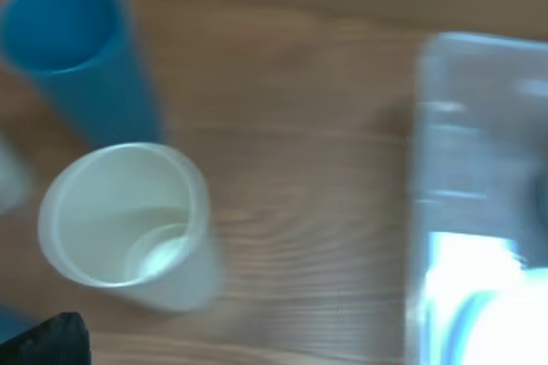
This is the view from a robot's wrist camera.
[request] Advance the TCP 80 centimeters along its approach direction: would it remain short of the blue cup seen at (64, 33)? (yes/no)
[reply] No
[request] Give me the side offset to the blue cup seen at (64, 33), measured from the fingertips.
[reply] Left 0.224 meters
